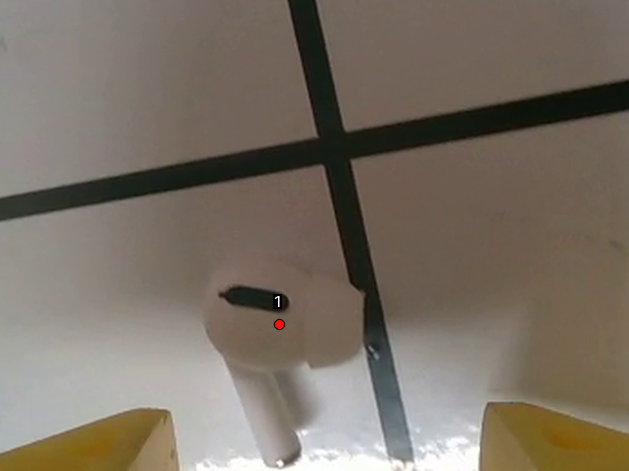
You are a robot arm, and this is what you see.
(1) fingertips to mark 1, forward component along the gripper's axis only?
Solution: About 0.018 meters.
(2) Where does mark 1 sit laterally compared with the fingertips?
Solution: Left 0.007 meters.
